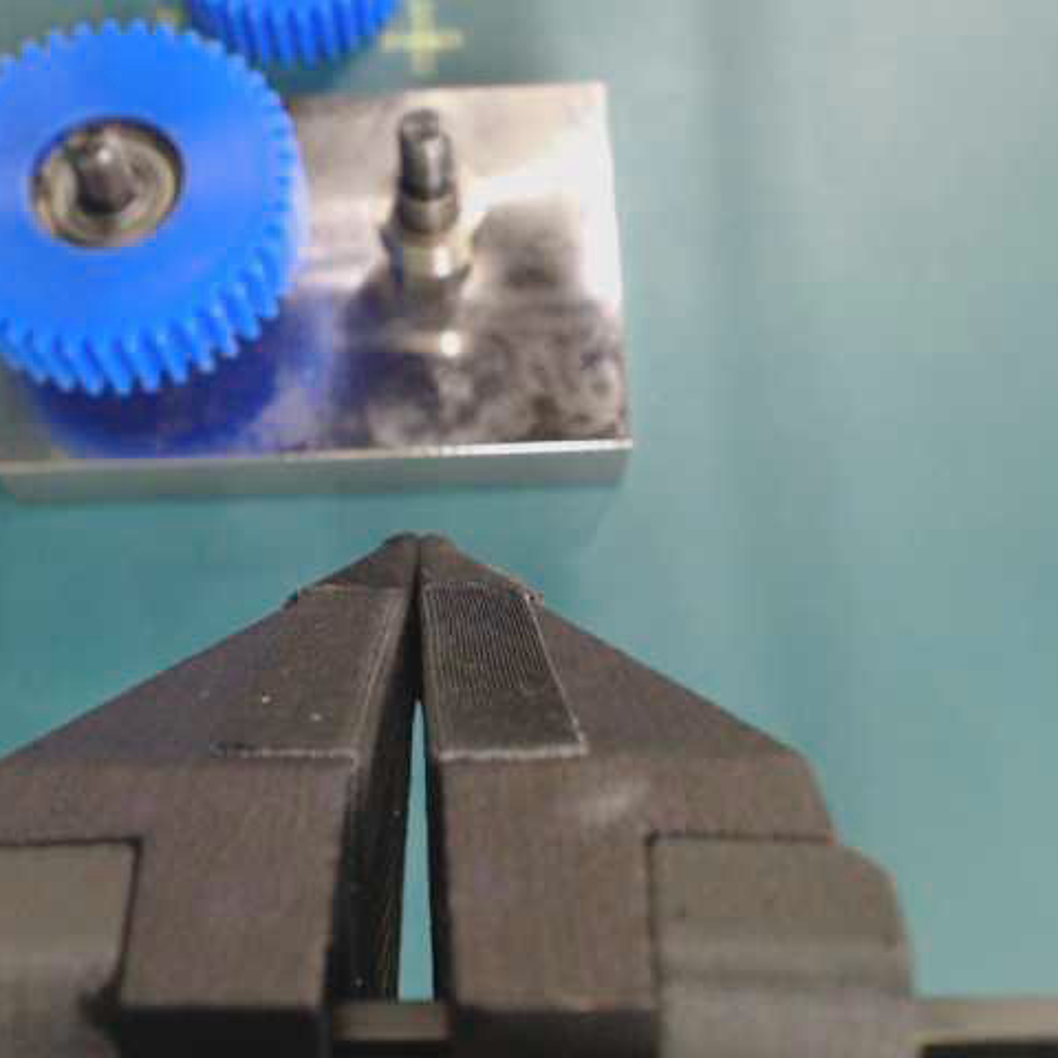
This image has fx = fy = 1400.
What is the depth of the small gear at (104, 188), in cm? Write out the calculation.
Real size ≈ 8.2 cm
Edges: (3, 59), (234, 353)
Size in pixels = √((234 - 3)² + (353 - 59)²) = 374 px
Distance = focal length · real size / size in pixels = 1400 · 8.2 / 374 = 30.7 cm
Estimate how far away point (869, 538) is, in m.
0.321
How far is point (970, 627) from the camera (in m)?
0.313
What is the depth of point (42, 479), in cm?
31.6
